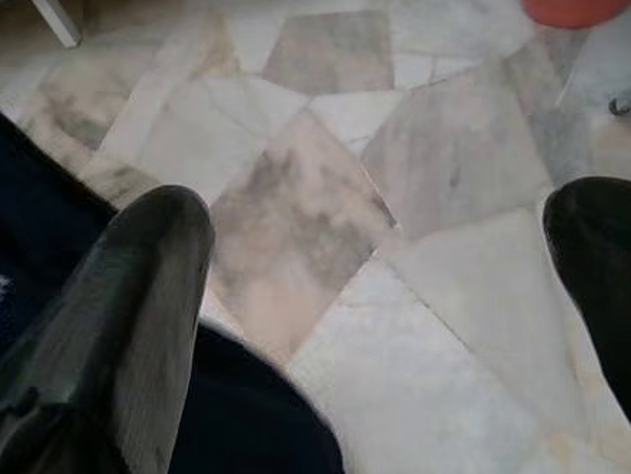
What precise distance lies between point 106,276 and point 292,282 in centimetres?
84.5

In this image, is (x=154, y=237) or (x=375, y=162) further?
(x=375, y=162)

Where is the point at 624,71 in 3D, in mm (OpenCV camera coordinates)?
(515, -276, 965)

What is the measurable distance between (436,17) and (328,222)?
0.522 m

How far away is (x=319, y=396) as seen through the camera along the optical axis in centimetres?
80.2

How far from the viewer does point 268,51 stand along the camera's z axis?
124.5cm

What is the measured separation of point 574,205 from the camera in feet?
0.310

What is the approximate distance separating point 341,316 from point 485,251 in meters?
0.233

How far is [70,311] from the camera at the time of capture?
64 millimetres

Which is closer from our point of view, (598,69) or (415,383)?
(415,383)

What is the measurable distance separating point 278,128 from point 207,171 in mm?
160

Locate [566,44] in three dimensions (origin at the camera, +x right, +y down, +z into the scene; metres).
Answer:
(0.448, -0.344, 1.029)

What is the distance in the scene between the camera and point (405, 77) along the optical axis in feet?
3.580

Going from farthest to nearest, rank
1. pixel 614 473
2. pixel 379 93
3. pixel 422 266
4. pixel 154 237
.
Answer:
pixel 379 93 > pixel 422 266 > pixel 614 473 > pixel 154 237

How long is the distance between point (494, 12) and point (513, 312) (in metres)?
0.641

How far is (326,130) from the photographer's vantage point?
3.504 ft

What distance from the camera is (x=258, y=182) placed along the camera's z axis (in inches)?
41.00

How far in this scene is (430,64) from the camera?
43.00 inches

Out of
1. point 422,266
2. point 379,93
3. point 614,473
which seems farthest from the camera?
point 379,93

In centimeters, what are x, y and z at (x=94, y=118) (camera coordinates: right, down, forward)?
(-50.2, -27.0, 127.8)

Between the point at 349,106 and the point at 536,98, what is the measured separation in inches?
12.90

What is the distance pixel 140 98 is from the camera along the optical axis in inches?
50.15

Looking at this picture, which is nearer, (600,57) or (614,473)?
(614,473)
